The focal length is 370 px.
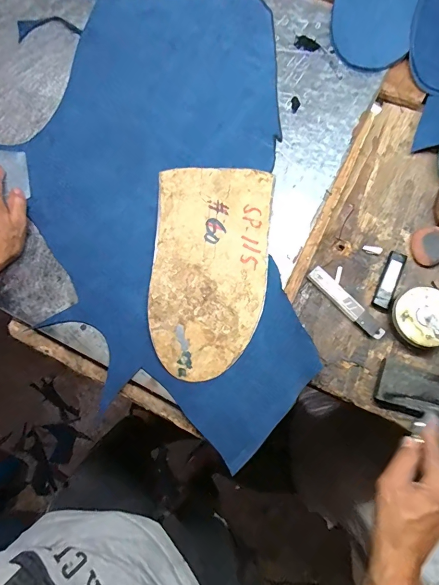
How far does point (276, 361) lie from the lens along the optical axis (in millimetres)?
437

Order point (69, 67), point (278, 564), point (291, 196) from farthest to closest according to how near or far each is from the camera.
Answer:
point (278, 564)
point (69, 67)
point (291, 196)

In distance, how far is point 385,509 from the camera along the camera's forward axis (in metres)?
0.381

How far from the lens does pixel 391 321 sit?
1.534 feet

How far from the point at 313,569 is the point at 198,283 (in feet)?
3.753

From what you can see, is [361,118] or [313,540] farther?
[313,540]

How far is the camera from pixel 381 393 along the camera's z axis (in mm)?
445

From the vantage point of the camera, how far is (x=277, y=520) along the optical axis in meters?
1.218

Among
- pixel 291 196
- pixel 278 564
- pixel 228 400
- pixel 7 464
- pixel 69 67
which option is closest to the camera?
pixel 228 400

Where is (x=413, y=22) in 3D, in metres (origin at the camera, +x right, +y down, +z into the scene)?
(0.278, -0.387, 0.527)

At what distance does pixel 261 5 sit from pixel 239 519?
4.559 ft

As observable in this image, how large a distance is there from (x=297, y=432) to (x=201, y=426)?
37.78 inches

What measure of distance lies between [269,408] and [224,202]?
267 millimetres

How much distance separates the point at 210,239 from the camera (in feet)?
1.567

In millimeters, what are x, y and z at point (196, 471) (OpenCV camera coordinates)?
(-74, 579, 1188)

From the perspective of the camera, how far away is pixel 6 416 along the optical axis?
1.357 m

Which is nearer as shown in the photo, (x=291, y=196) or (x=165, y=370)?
(x=165, y=370)

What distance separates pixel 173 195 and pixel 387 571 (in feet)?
1.571

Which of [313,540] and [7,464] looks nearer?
[313,540]

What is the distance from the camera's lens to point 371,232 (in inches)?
19.88

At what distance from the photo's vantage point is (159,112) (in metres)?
0.524

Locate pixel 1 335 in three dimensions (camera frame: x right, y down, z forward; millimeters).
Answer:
(-880, 174, 1486)

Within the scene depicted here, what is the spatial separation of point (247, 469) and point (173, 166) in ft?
3.720
